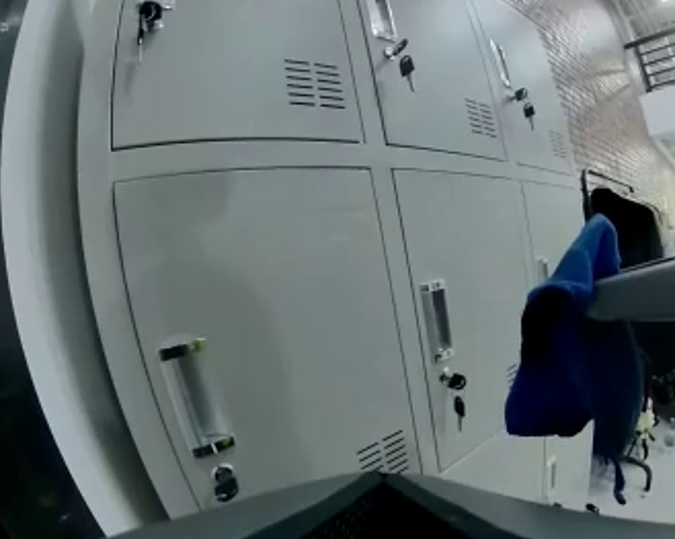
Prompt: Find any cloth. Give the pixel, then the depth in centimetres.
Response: [563, 355], 14.5 cm

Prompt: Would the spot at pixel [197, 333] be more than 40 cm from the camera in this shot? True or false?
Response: False

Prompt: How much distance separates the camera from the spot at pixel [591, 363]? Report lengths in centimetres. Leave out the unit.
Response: 14.2

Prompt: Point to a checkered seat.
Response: Not found

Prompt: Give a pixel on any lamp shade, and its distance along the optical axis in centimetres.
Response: Not found

